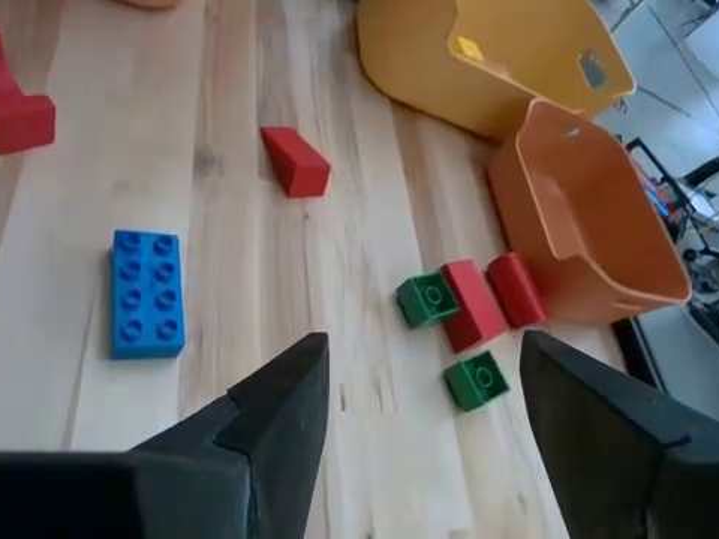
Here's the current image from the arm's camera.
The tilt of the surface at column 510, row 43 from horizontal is 81°.
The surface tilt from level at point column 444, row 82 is 80°.
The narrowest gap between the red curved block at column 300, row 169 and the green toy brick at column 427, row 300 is 90 millimeters.
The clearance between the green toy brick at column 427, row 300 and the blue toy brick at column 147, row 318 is 149 millimeters.
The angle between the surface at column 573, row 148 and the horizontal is 83°.
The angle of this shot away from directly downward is 42°.
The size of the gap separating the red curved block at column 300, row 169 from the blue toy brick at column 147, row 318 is 101 millimeters.
